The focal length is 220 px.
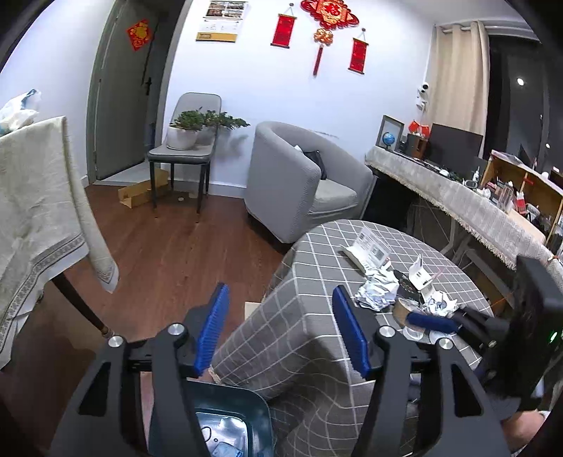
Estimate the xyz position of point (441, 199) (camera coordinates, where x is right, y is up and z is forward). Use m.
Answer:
(0.898, 0.185, 0.947)

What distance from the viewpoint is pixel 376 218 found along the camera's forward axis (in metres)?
1.717

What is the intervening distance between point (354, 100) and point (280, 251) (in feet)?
4.346

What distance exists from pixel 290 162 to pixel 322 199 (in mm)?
267

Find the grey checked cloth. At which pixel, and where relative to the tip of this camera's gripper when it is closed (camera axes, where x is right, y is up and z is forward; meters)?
(316, 253), offset (0.061, 0.001, 0.229)

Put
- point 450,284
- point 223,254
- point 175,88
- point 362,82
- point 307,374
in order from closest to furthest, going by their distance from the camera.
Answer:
point 307,374
point 450,284
point 223,254
point 175,88
point 362,82

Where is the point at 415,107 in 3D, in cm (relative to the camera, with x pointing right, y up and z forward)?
(125.2, 115.6, 145.1)

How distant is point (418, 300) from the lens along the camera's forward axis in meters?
0.272

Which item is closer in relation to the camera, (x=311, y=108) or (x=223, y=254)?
(x=223, y=254)

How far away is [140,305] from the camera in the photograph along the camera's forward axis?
0.705m

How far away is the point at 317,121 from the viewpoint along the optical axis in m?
1.504

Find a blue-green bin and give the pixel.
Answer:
[224,421]

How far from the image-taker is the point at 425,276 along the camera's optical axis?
1.087 feet

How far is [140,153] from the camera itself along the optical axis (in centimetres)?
209.1

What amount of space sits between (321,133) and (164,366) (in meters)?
1.760

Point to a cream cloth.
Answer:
[39, 196]

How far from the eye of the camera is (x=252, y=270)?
1.056 metres

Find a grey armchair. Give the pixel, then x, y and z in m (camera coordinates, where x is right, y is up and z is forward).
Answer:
[299,182], at (0.090, 0.232, 0.966)

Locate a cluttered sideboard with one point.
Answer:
(474, 196)

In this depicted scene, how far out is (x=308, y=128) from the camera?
152.9cm

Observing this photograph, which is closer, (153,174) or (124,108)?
(153,174)

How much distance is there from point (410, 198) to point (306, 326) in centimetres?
183.4
